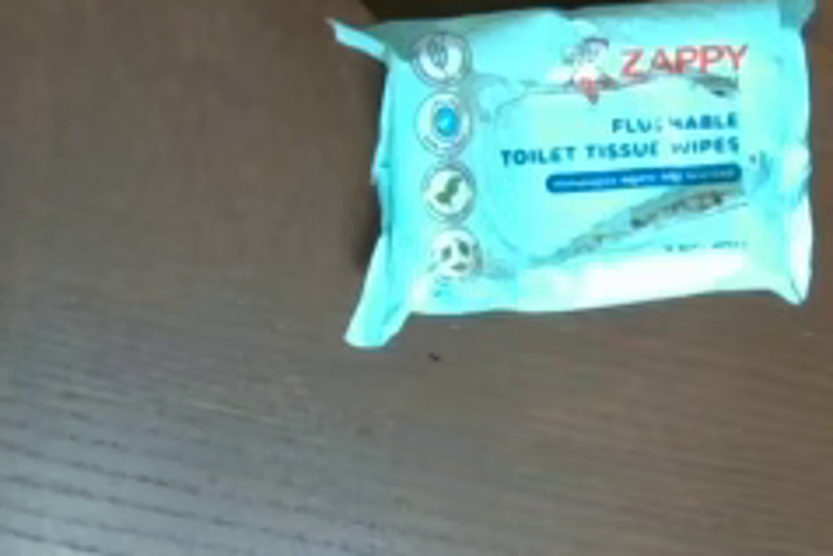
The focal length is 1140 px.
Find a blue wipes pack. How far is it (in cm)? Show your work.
Location: (593, 173)
Endpoints: (375, 183), (807, 143)
Size in pixels = sqrt((807 - 375)**2 + (183 - 143)**2) = 434 px
Actual size ~ 10.9 cm
Distance from the camera = focal length * actual size / size in pixels = 1140 * 10.9 / 434 = 28.6 cm
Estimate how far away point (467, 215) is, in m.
0.270
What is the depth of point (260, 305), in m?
0.295
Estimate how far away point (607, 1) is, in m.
0.300
